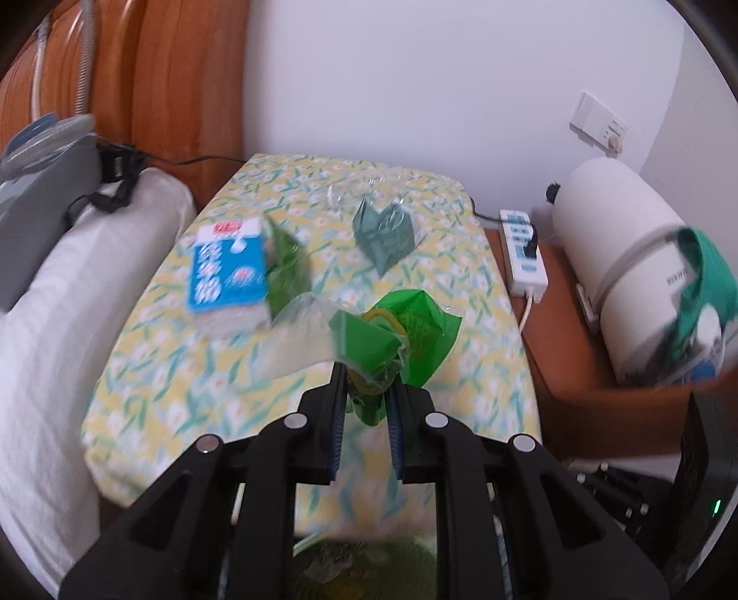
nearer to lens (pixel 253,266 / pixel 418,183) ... Pixel 253,266
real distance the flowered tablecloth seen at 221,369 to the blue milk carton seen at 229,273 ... 0.075 meters
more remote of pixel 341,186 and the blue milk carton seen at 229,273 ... Pixel 341,186
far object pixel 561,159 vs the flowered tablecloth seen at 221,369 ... Pixel 561,159
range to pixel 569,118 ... 0.373 meters
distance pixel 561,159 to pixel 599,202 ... 0.224 meters
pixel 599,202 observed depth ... 0.303 meters
